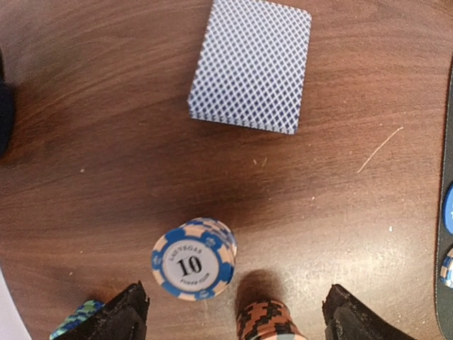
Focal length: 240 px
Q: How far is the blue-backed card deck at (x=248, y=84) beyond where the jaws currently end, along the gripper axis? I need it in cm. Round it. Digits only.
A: 8
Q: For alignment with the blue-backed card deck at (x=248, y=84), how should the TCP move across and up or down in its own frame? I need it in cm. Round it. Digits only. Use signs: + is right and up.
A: [1, 8]
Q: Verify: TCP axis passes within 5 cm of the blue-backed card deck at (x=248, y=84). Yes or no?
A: No.
